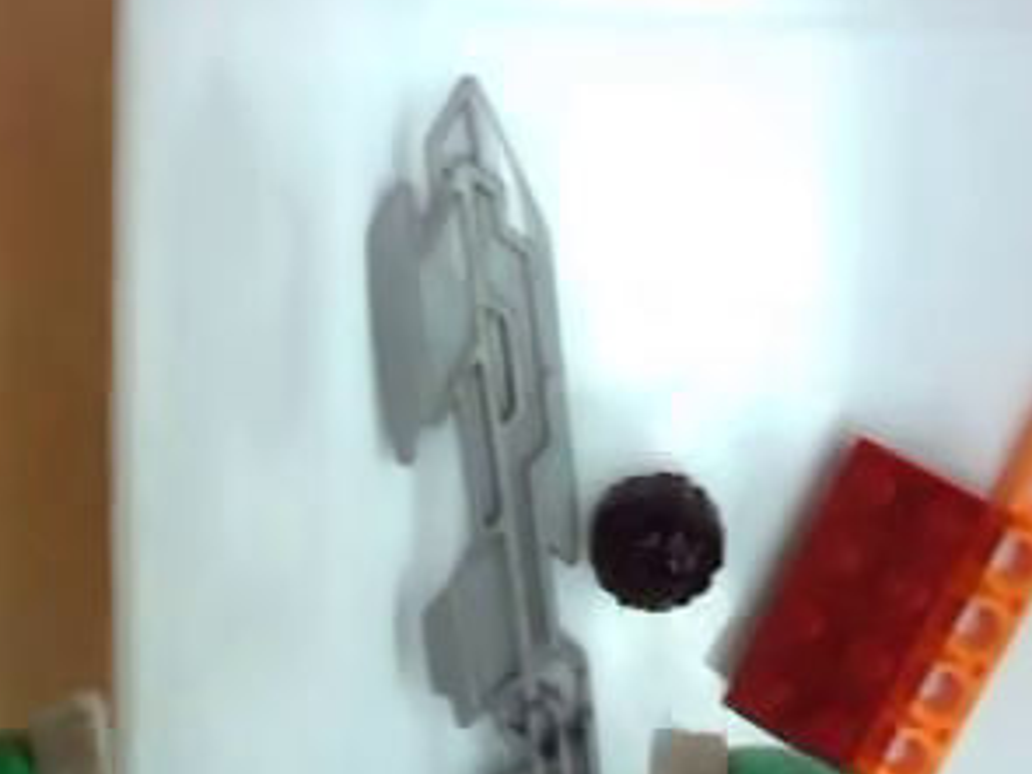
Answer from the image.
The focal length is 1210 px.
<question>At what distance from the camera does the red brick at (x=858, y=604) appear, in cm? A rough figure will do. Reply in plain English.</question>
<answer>From the lens, the red brick at (x=858, y=604) is about 20 centimetres away.</answer>
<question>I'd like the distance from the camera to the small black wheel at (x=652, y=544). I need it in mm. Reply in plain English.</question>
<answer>Along the camera's viewing axis, the small black wheel at (x=652, y=544) is 192 millimetres out.</answer>
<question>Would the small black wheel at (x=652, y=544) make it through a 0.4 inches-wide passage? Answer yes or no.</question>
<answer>No</answer>
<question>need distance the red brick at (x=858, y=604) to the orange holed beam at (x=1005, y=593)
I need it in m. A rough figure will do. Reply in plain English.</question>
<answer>The actual distance between the red brick at (x=858, y=604) and the orange holed beam at (x=1005, y=593) is close to 0.02 metres.</answer>
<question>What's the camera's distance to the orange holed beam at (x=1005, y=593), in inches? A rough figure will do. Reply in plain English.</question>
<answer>The depth of the orange holed beam at (x=1005, y=593) is 8 inches.</answer>
